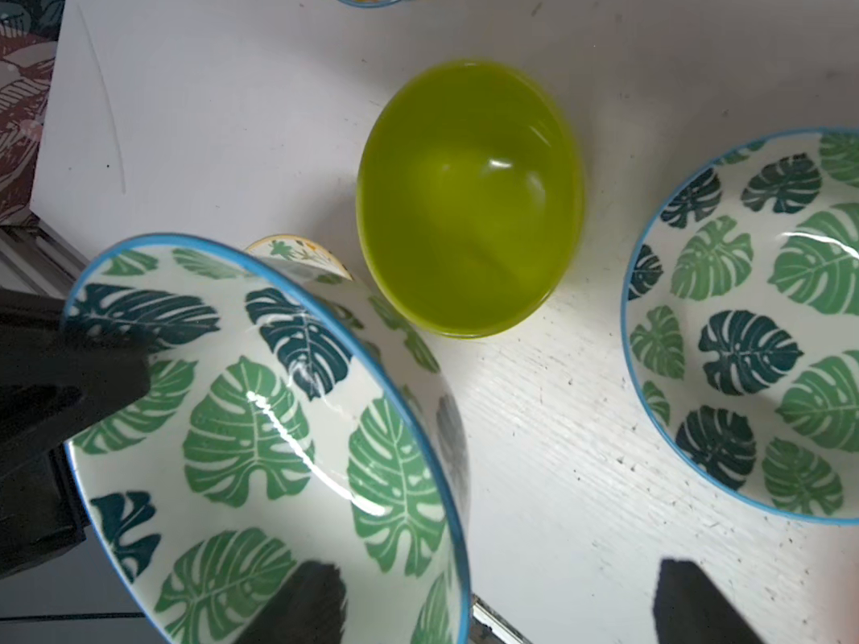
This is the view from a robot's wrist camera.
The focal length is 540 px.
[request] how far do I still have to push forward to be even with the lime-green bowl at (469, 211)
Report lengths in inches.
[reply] 7.6 inches forward.
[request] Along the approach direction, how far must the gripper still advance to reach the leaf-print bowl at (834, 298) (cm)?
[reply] Approx. 11.3 centimeters.
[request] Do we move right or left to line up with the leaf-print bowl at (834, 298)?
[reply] Going by the photo, right.
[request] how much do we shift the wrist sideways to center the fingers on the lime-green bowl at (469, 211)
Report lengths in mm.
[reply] Maybe 14 millimeters to the left.
